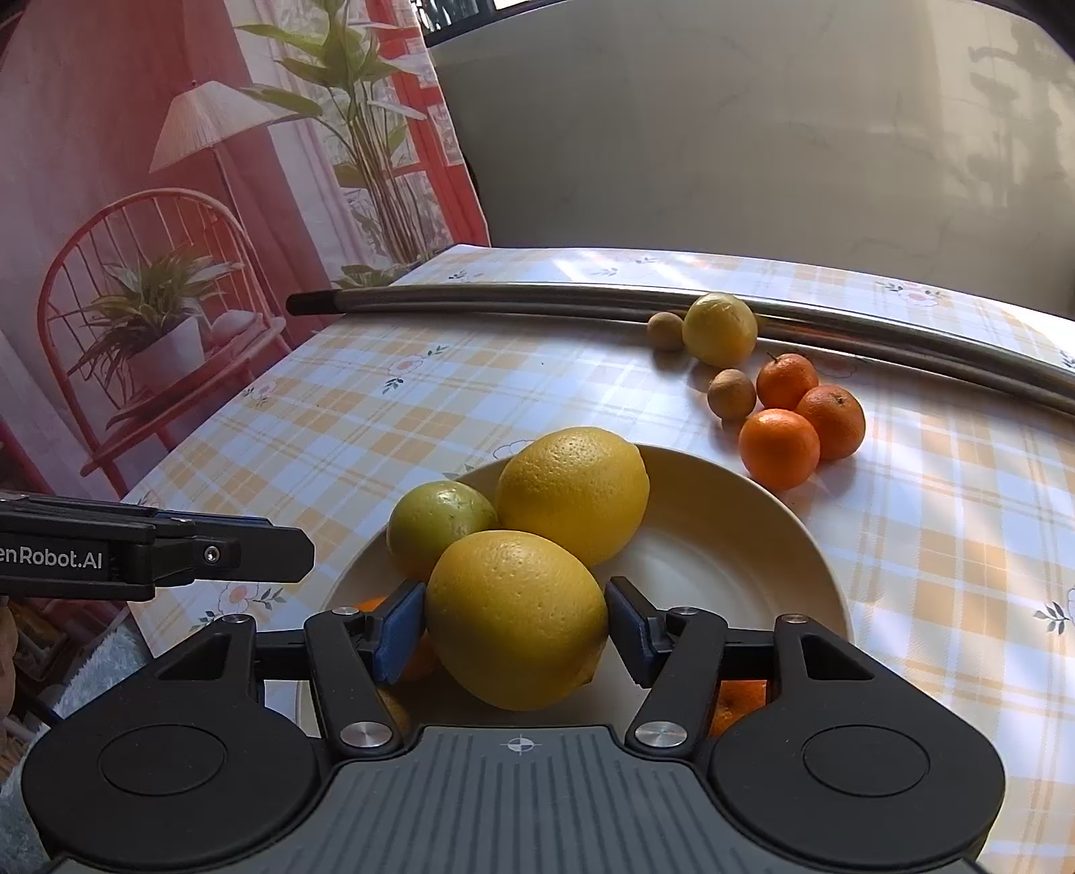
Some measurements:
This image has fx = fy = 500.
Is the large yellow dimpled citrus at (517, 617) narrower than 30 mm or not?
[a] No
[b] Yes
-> a
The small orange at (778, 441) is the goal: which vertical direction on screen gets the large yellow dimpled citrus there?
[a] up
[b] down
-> a
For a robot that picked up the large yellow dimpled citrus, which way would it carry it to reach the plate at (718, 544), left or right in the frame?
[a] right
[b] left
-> a
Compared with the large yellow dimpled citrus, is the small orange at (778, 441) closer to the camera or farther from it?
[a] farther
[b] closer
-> a
